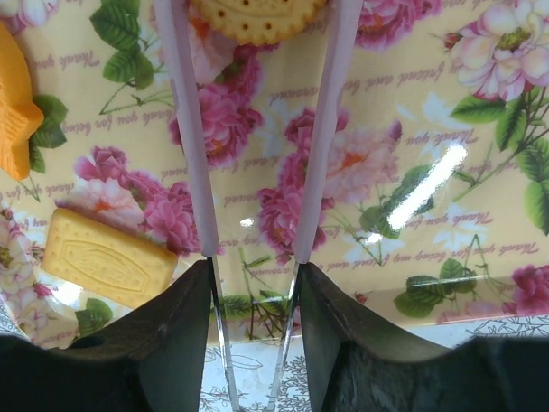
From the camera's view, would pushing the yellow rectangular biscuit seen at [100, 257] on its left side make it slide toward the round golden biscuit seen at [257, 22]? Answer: yes
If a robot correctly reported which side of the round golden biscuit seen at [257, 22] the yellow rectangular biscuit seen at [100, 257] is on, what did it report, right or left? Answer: left
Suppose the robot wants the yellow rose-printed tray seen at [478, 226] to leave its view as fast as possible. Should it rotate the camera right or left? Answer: left
